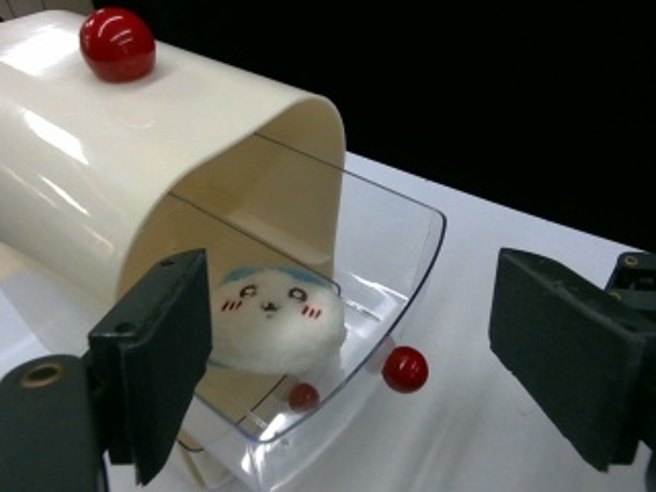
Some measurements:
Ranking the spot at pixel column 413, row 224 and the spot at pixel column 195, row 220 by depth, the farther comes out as the spot at pixel column 195, row 220.
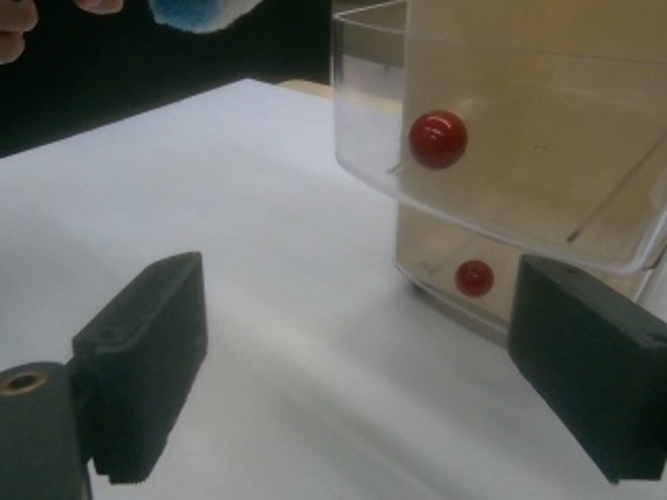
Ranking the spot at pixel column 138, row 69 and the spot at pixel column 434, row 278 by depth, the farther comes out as the spot at pixel column 138, row 69.
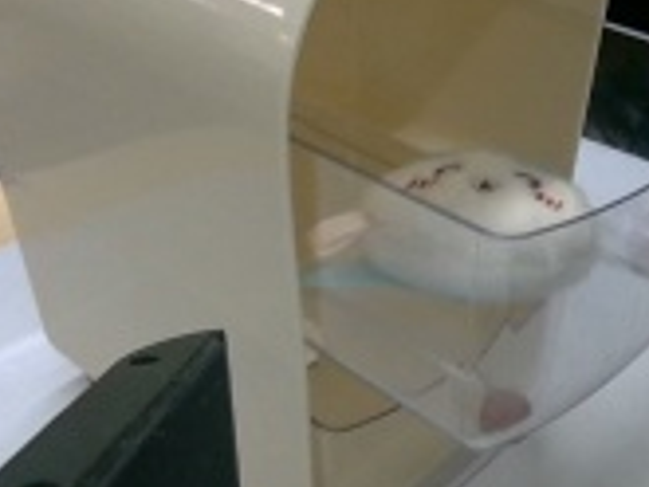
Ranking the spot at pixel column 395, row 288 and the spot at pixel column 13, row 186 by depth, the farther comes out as the spot at pixel column 13, row 186.
